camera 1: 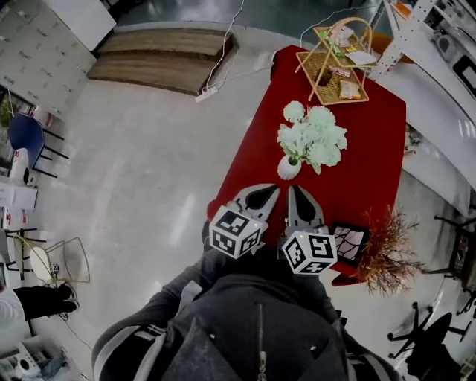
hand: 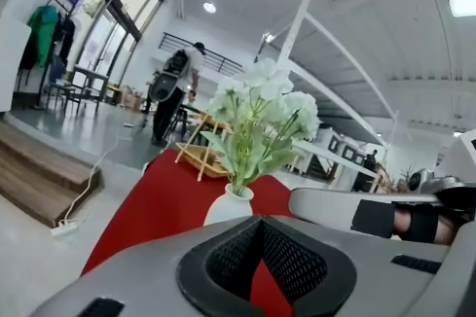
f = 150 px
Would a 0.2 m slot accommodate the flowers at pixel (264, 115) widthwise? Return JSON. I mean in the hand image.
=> {"result": true}
